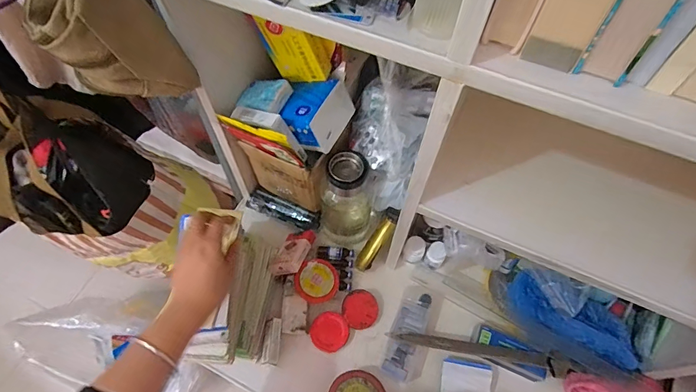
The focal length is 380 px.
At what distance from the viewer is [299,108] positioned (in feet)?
1.75

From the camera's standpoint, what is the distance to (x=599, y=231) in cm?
54.1

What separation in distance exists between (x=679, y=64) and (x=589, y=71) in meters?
0.05

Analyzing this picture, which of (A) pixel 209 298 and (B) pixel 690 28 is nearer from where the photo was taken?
(B) pixel 690 28

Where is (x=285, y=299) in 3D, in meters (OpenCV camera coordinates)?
(-0.103, 0.169, 0.630)

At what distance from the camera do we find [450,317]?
2.113ft

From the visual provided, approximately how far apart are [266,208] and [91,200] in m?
0.28

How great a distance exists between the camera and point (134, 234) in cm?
60.8

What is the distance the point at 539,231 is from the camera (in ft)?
1.92

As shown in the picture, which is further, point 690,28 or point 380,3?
point 380,3

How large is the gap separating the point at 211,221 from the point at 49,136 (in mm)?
306

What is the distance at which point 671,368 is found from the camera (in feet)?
1.70

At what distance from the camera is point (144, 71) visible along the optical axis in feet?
1.33

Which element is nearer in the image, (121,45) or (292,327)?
(121,45)

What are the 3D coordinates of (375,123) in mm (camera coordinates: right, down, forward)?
(41, -107, 569)

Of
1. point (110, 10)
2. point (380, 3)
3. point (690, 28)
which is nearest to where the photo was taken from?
point (690, 28)

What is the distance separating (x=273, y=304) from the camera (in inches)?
25.60

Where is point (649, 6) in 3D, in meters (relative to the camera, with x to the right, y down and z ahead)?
(0.185, -0.116, 0.234)

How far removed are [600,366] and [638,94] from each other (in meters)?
0.45

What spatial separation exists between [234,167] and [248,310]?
23.8 centimetres

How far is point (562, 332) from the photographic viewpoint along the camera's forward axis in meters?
0.60

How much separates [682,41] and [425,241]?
0.45 metres

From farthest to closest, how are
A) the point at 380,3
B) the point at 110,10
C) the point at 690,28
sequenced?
the point at 110,10 > the point at 380,3 > the point at 690,28
